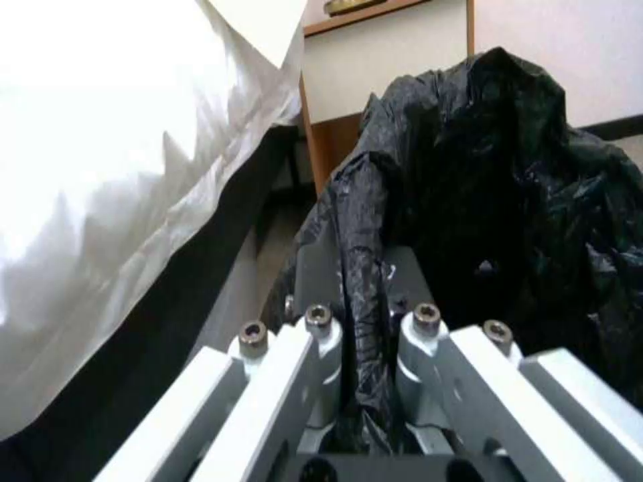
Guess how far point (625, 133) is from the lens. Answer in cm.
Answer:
Roughly 101 cm from the viewpoint.
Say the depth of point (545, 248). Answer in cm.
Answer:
About 16 cm from the camera.
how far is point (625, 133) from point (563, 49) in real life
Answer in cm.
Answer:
Around 29 cm, point to point.
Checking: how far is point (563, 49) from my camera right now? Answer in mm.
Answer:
Around 957 mm.
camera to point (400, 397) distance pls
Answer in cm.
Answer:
Looks like 10 cm.
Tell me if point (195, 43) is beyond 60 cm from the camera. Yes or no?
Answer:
no
